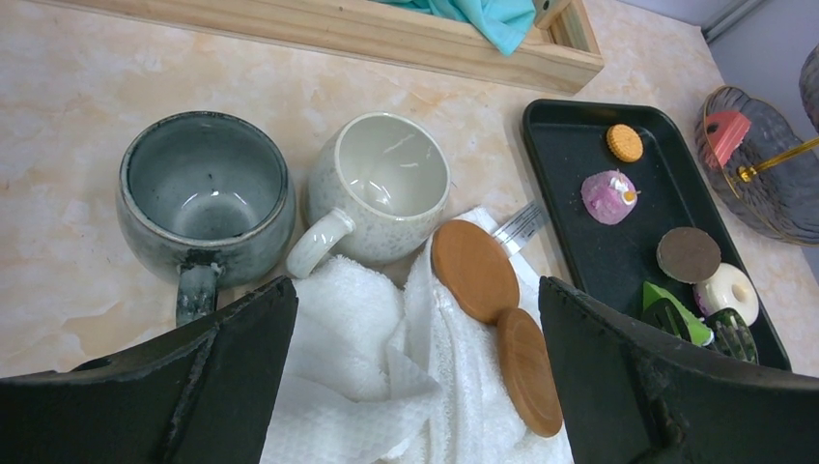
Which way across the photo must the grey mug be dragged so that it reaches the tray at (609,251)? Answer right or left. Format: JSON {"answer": "right"}
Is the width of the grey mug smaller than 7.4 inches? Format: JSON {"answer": true}
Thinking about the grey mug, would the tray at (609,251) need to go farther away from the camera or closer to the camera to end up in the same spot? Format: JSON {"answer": "closer"}
